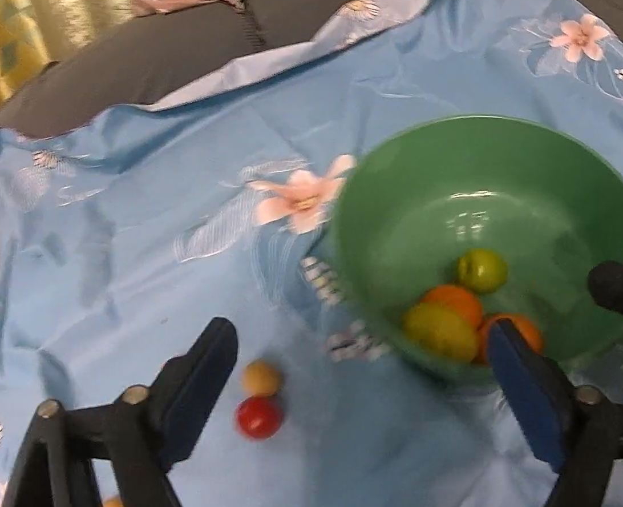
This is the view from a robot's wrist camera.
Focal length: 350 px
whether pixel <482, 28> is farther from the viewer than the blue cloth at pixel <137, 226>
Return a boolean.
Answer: True
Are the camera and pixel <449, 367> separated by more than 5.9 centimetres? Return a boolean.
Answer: True
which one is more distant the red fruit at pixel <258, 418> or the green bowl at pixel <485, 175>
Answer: The green bowl, I'd say.
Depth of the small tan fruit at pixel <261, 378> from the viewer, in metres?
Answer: 0.217 metres from the camera.
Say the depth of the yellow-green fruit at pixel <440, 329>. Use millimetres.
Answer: 163 millimetres from the camera.
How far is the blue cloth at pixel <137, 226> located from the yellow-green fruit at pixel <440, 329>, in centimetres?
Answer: Around 33.8 centimetres, point to point.
